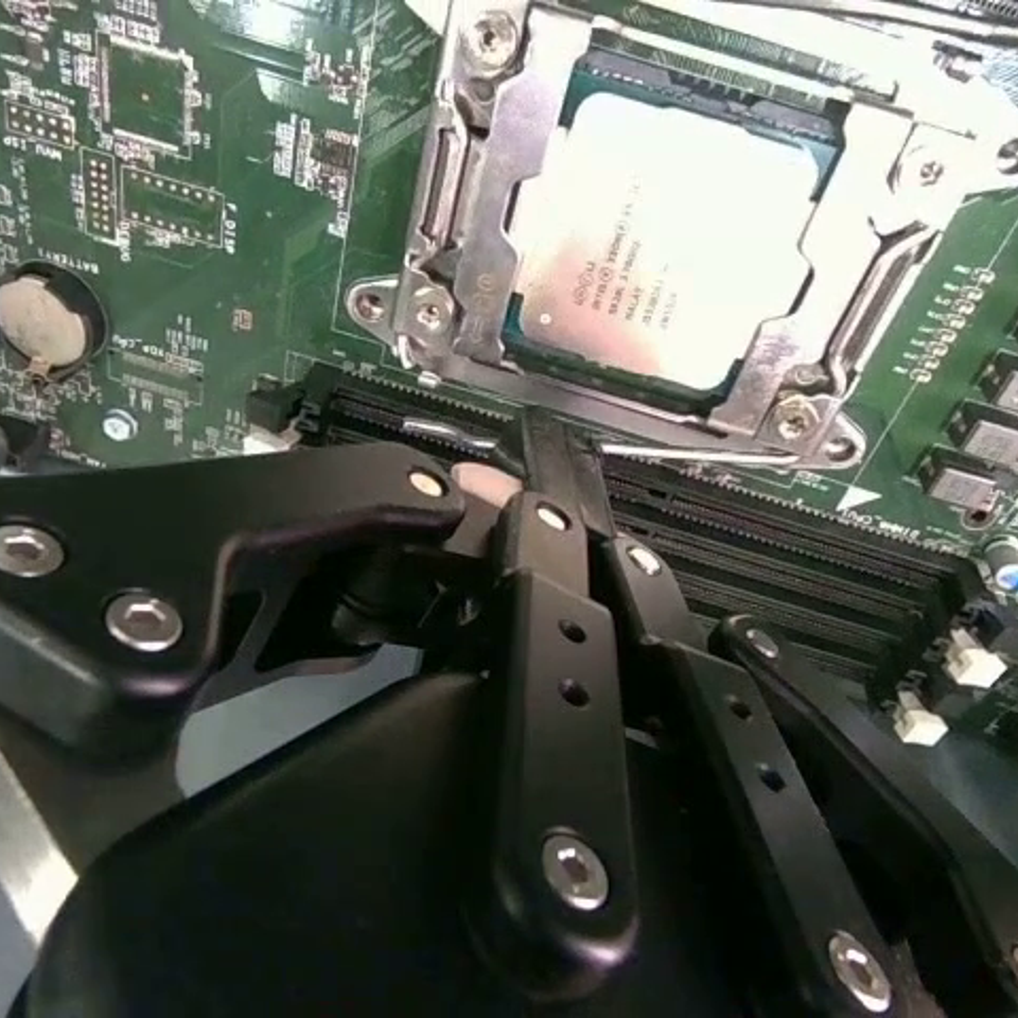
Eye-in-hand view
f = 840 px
(1) If the green motherboard located at (208, 158) were knocked straight sideways toward the farther of the photo's left and right edges, which edge would it head for, right or left?
A. right
B. left
Solution: A. right
(2) A vertical line starts at the photo's centre and slides sideways. To reach a side edge without ever crossing the green motherboard located at (208, 158), which way should it slide, left or right?
A. left
B. right
Solution: B. right
